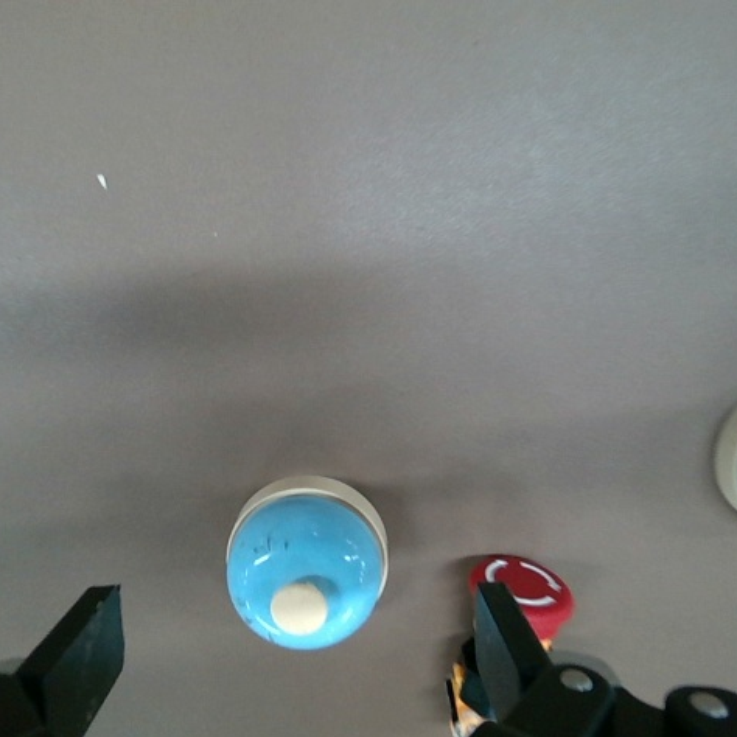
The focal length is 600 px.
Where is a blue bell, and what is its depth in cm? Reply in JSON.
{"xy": [305, 562], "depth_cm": 20.9}
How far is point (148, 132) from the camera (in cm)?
21.7
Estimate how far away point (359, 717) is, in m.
0.263
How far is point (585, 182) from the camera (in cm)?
21.4
